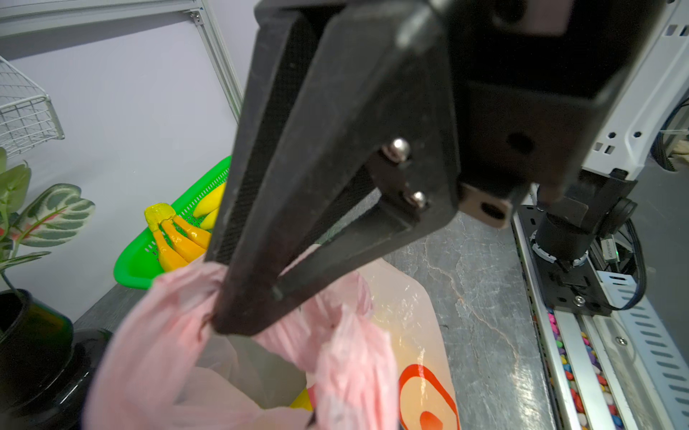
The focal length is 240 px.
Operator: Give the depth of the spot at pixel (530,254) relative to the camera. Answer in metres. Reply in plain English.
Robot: Looks like 0.376 meters.
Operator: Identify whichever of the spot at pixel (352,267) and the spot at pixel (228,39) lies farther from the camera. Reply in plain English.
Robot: The spot at pixel (228,39) sits farther back.
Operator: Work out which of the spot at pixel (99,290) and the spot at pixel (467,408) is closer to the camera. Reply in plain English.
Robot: The spot at pixel (467,408), I think.
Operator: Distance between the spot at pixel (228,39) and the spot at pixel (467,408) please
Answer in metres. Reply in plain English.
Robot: Best guess: 0.869 meters.
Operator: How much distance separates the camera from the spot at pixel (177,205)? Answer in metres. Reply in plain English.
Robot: It's 0.460 meters away.
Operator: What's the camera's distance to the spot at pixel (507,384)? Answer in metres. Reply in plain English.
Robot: I'd estimate 0.271 meters.
